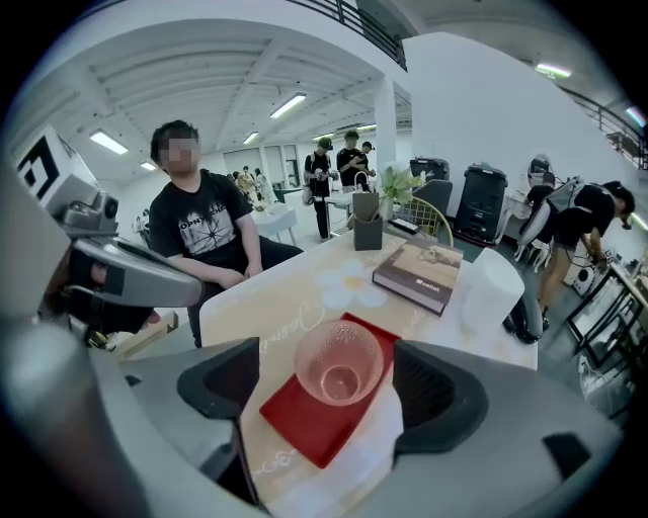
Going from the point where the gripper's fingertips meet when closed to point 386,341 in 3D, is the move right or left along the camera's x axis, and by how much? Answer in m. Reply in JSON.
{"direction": "right", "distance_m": 0.103}

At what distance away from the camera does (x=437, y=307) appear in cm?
23.3

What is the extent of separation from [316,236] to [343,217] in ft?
3.190

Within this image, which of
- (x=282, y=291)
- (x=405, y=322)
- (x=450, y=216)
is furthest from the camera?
(x=450, y=216)

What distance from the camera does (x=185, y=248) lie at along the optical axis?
54.2cm

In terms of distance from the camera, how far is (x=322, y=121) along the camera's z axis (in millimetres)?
3372

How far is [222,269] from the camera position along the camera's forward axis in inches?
22.34

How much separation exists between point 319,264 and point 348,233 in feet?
0.739

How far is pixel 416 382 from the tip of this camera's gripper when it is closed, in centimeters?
7.3

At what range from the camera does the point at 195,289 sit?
98 mm

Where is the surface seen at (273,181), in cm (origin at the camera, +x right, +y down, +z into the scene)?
(-169.1, -278.7, 465.8)

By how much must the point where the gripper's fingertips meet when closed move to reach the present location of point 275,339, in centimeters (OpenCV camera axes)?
(-7.6, 7.8, 13.6)

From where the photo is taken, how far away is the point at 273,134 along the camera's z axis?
367.7 centimetres

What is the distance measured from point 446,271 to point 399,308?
14.3cm

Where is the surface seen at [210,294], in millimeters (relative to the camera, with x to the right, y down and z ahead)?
(-438, 120, 503)

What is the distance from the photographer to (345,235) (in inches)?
22.05

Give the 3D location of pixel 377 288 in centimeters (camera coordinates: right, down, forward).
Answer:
(11.5, 5.4, 31.7)

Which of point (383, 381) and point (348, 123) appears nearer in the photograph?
point (383, 381)

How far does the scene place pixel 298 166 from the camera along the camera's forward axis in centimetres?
463.2

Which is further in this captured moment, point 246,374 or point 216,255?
point 216,255

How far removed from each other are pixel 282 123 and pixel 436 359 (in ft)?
16.579

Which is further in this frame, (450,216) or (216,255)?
(450,216)

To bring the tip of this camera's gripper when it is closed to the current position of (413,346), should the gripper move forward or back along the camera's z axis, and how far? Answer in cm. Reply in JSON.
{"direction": "back", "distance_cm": 3.6}

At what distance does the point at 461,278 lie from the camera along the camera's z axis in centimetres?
29.7

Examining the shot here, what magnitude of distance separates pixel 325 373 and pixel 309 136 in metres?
5.895

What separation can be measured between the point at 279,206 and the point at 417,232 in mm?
1585

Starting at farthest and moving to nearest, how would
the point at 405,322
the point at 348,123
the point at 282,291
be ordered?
the point at 348,123 → the point at 282,291 → the point at 405,322
